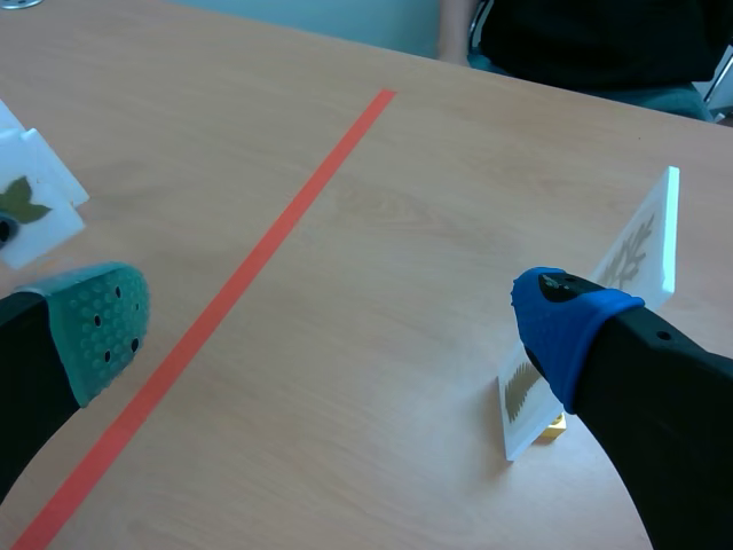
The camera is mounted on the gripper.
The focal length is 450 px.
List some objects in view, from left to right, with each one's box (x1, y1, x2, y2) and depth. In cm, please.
1. white card: [0, 129, 84, 268]; 34.3 cm
2. red tape strip: [11, 89, 395, 550]; 28.9 cm
3. white card: [498, 166, 679, 461]; 25.2 cm
4. small gold block: [539, 414, 567, 439]; 31.8 cm

